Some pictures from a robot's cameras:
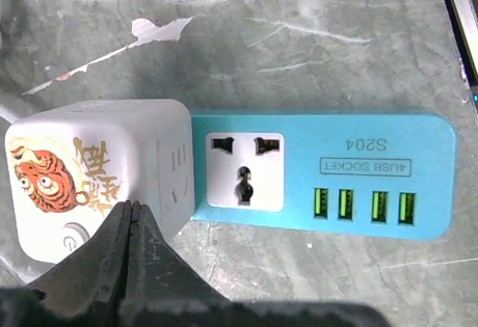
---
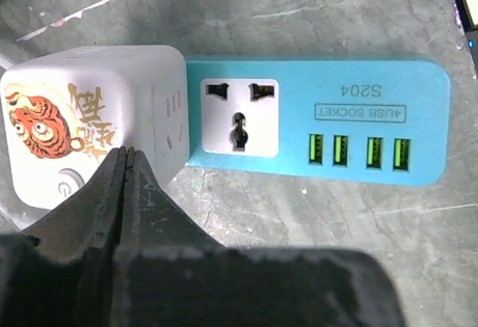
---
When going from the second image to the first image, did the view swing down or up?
up
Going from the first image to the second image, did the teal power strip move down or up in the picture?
up
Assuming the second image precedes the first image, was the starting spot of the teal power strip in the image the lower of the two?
no
